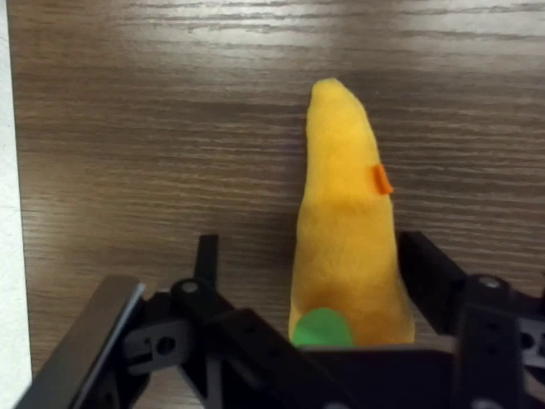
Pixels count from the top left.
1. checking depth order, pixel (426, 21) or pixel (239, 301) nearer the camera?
I'd say pixel (426, 21).
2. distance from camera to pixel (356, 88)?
Somewhere near 16.2 cm.
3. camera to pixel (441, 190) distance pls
It's about 16.8 cm away.
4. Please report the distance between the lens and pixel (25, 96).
Around 16.8 cm.
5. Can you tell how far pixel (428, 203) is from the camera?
Approximately 16.9 cm.
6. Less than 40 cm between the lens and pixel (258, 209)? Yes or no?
Yes
